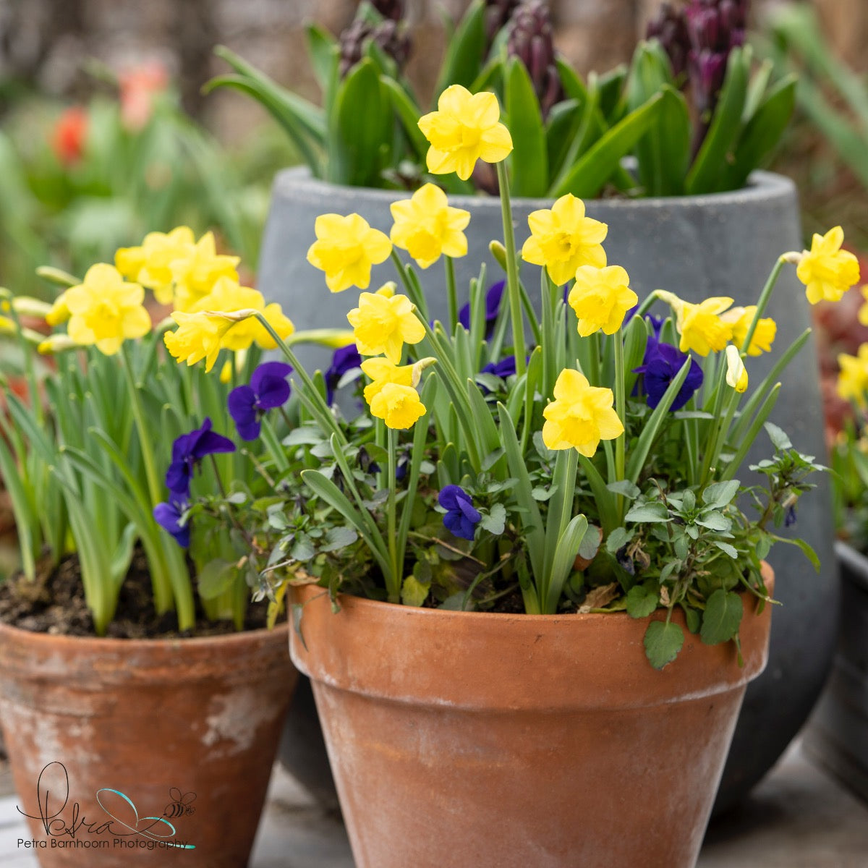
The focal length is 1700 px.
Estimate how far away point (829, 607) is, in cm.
125.0
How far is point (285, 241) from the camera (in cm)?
126.8
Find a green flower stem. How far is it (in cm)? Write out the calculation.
Position in the image: (511, 273)
Opposite edges: (500, 161), (521, 373)
Size in pixels = √((521 - 500)² + (373 - 161)²) = 213 px
Actual size ≈ 12.3 cm
Depth = focal length × actual size / size in pixels = 1700 × 12.3 / 213 = 98.2 cm
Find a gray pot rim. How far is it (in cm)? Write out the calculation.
Position in the image: (738, 196)
Opposite edges: (273, 187), (794, 192)
Size in pixels = √((794 - 273)² + (192 - 187)²) = 521 px
Actual size ≈ 37.0 cm
Depth = focal length × actual size / size in pixels = 1700 × 37.0 / 521 = 120.7 cm
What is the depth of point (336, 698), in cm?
103.0
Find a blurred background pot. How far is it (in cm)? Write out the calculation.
Position in the image: (654, 260)
Opposite edges: (302, 169), (836, 625)
Size in pixels = √((836 - 302)² + (625 - 169)²) = 702 px
Actual size ≈ 50.1 cm
Depth = focal length × actual size / size in pixels = 1700 × 50.1 / 702 = 121.3 cm
